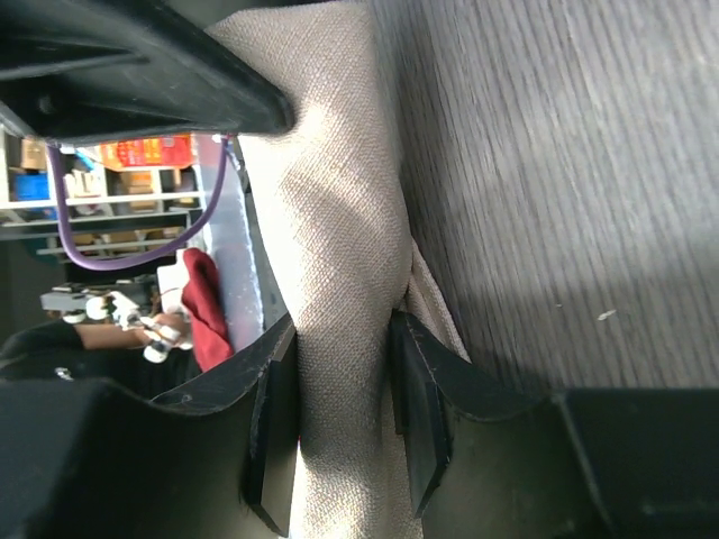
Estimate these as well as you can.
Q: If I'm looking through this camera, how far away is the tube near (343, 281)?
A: Maybe 4.6 inches.
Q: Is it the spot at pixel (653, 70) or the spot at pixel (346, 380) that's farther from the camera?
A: the spot at pixel (346, 380)
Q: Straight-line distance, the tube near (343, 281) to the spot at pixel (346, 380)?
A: It comes to 1.0 inches.
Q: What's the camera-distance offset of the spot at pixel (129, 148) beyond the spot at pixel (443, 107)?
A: 23.8 inches, approximately.
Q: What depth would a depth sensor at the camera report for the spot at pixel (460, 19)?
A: I'd estimate 4.3 inches.
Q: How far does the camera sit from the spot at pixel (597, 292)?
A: Close to 3.3 inches.
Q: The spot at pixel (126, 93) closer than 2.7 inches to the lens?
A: no
